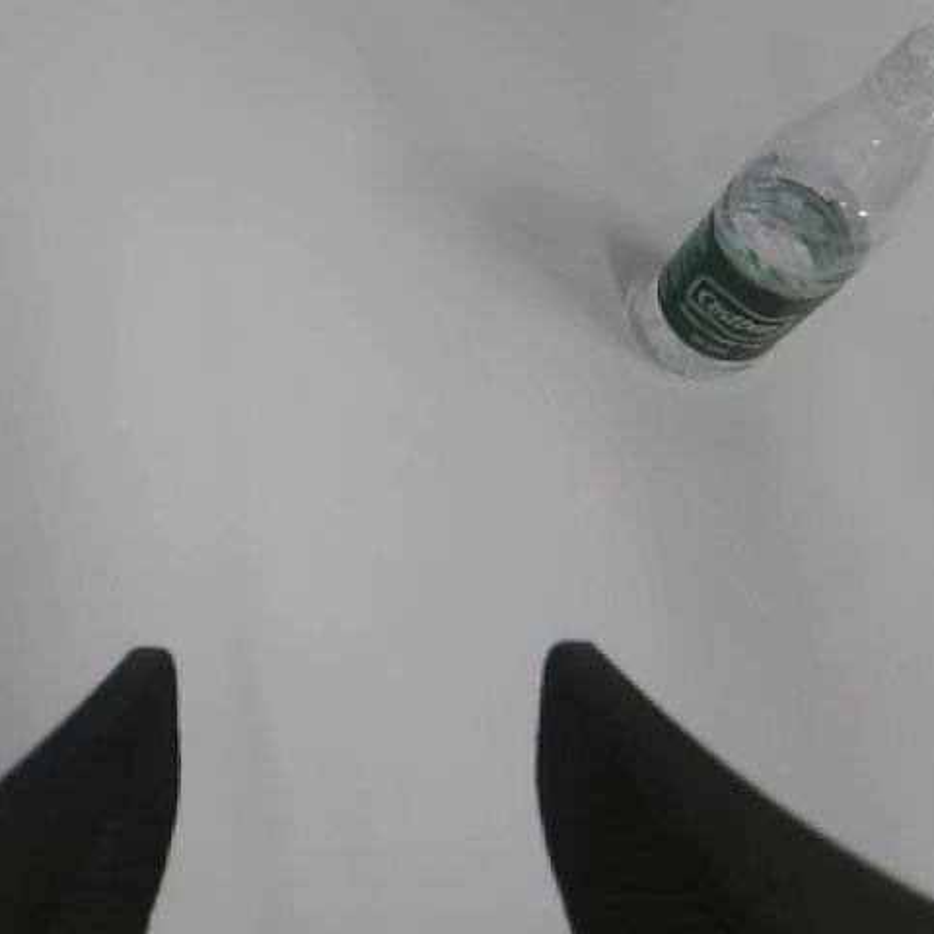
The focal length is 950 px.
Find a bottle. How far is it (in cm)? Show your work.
Position in the image: (818, 199)
Opposite edges: (762, 149), (868, 255)
Apparent span = sqrt((868 - 762)^2 + (255 - 149)^2) = 150 px
Actual span ≈ 5.3 cm
Distance from the camera = focal length * actual span / apparent span = 950 * 5.3 / 150 = 33.6 cm
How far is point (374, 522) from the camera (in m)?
0.383
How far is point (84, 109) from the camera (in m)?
0.447
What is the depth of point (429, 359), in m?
0.414
